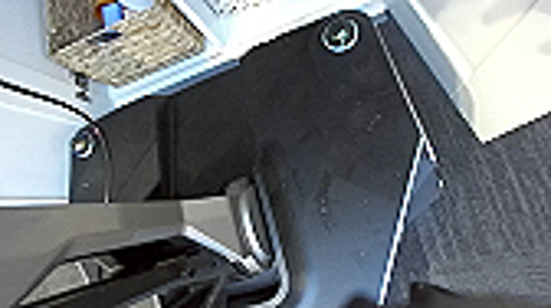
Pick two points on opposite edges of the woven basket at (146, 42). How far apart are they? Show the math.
Actual size ≈ 36.1 cm
Opposite edges: (50, 42), (201, 42)
Apparent size = 201 - 50 = 151 px
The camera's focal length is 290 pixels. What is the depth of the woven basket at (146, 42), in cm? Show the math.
Distance = focal length · actual size / apparent size = 290 · 36.1 / 151 = 69.3 cm
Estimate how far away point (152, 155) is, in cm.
53.3
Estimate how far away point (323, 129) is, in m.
0.434
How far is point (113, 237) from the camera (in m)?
0.201
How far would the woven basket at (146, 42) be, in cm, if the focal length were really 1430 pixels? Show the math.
Distance = focal length · actual size / apparent size = 1430 · 36.1 / 151 = 341.9 cm
